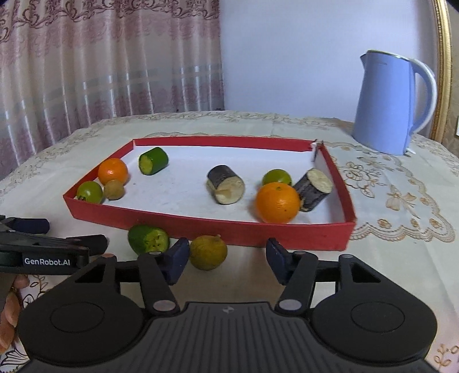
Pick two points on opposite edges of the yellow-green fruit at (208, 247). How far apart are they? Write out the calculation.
Real size ≈ 2.8 cm
Edge pixels: (208, 235), (208, 270)
Size in the image = 270 − 235 = 35 px
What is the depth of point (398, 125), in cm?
33.8
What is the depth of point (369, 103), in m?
0.367
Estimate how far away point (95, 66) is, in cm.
70.9
